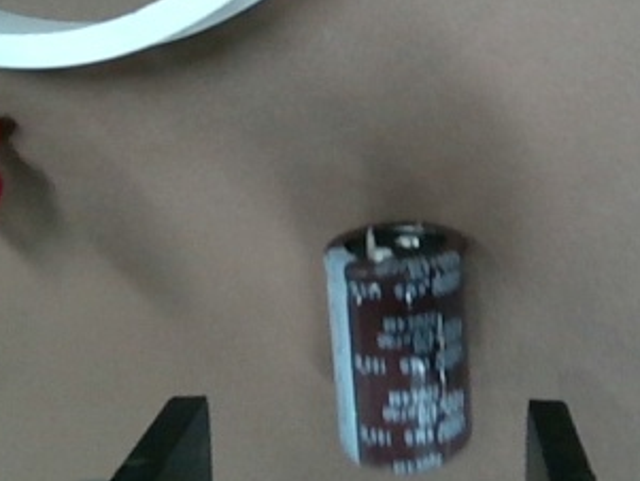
the dark brown cylindrical capacitor located at [394, 273] aperture needed - 28 mm
the dark brown cylindrical capacitor located at [394, 273] observed depth - 167 mm
the dark brown cylindrical capacitor located at [394, 273] length estimate - 53 mm
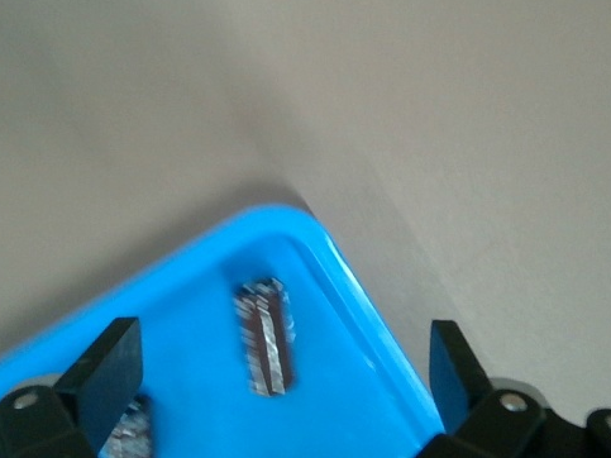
the dark brown electrolytic capacitor located at [259, 300] aperture needed - 28 mm
the dark brown electrolytic capacitor located at [259, 300] observed depth - 275 mm
the dark brown electrolytic capacitor located at [259, 300] length estimate - 70 mm
